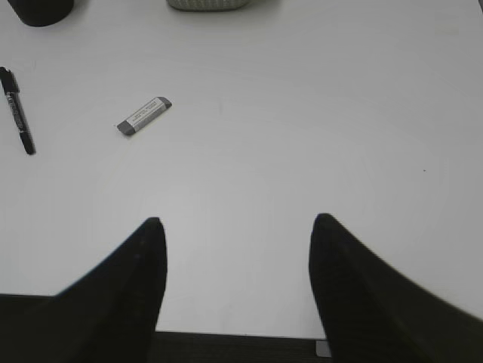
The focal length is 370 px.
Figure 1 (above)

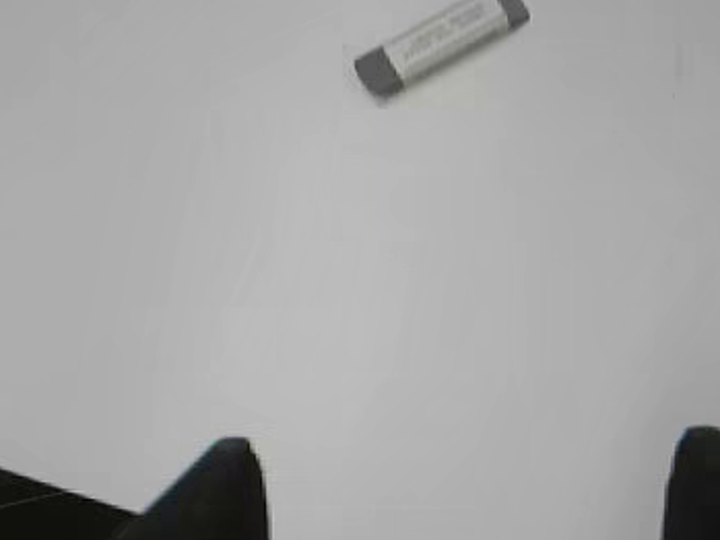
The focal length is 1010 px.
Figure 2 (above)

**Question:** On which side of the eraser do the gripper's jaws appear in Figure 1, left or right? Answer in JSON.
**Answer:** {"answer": "right"}

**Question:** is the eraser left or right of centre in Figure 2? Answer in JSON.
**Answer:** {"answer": "right"}

